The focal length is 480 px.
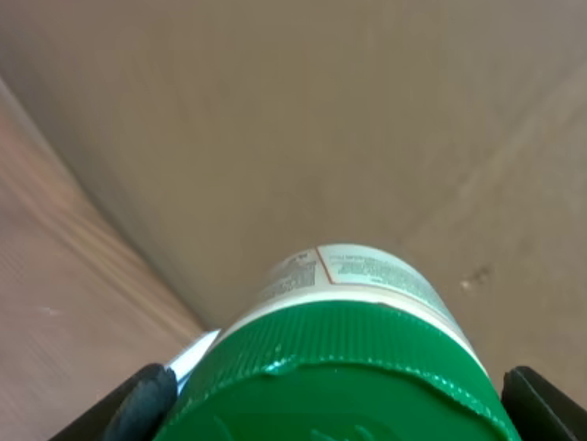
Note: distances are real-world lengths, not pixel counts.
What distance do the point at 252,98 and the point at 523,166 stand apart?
6.74 inches

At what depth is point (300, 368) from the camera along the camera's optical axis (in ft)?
0.227

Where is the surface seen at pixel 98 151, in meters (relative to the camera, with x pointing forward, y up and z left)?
(0.446, 0.062, 0.172)

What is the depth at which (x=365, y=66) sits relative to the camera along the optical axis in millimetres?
251

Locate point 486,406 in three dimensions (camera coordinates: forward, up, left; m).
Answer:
(0.068, -0.028, -0.029)

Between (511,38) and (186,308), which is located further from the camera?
(186,308)

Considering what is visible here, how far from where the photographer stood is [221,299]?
403mm

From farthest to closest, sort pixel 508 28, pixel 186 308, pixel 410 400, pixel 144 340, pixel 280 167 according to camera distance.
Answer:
pixel 186 308 > pixel 144 340 > pixel 280 167 > pixel 508 28 > pixel 410 400

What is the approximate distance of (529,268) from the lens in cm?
23.5

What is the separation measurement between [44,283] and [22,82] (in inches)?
8.31

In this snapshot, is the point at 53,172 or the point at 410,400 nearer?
the point at 410,400

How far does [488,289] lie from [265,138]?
6.55 inches

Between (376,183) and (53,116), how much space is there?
1.124 ft

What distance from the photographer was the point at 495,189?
0.758 feet

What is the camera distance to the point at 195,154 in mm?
362

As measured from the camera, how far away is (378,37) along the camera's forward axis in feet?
0.785

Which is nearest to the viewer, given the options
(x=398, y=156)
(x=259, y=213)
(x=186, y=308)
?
(x=398, y=156)

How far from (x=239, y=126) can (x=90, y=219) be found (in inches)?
7.61

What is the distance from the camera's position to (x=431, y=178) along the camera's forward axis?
0.822 feet

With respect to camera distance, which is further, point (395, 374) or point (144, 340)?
point (144, 340)

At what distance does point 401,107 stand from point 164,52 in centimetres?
18.4

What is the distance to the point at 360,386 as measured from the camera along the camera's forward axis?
68 mm

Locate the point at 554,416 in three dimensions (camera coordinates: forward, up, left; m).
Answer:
(0.066, -0.029, -0.039)
